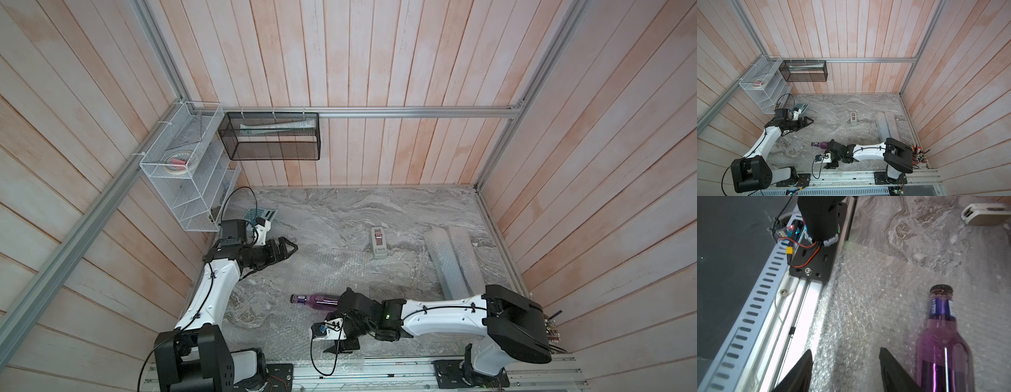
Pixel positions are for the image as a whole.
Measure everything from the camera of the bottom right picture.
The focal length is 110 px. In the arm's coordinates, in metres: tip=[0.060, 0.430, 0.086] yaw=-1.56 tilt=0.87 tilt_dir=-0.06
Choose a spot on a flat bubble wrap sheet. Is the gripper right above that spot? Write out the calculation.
Flat bubble wrap sheet: pixel (858, 306)
Where the gripper would land: (844, 350)
Error right in the picture ≈ 0.022 m
Error up in the picture ≈ 0.062 m
Picture right, in the arm's axes = (cos(yaw), sin(yaw)) = (cos(-1.56), sin(-1.56)) = (0.011, -1.000)
Picture up, in the arm's axes = (-sin(yaw), cos(yaw)) = (1.000, 0.011)
Move = error right × picture right + error up × picture up = 0.022 × (0.011, -1.000) + 0.062 × (1.000, 0.011) = (0.062, -0.021) m
Goal = tip + move = (0.060, 0.430) + (0.062, -0.021) = (0.122, 0.409) m
Distance to move = √(0.062² + (-0.021)²) = 0.065 m
Lined up (within 0.02 m)? 0.065 ≥ 0.02, so no
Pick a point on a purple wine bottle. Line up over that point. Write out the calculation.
Purple wine bottle: pixel (941, 348)
Where the gripper would land: (844, 350)
Error right in the picture ≈ 0.120 m
Error up in the picture ≈ 0.004 m
Picture right, in the arm's axes = (cos(yaw), sin(yaw)) = (cos(-1.56), sin(-1.56)) = (0.011, -1.000)
Picture up, in the arm's axes = (-sin(yaw), cos(yaw)) = (1.000, 0.011)
Move = error right × picture right + error up × picture up = 0.120 × (0.011, -1.000) + 0.004 × (1.000, 0.011) = (0.005, -0.120) m
Goal = tip + move = (0.060, 0.430) + (0.005, -0.120) = (0.065, 0.310) m
Distance to move = √(0.005² + (-0.120)²) = 0.120 m
Already lined up (within 0.02 m)? 0.120 ≥ 0.02, so no
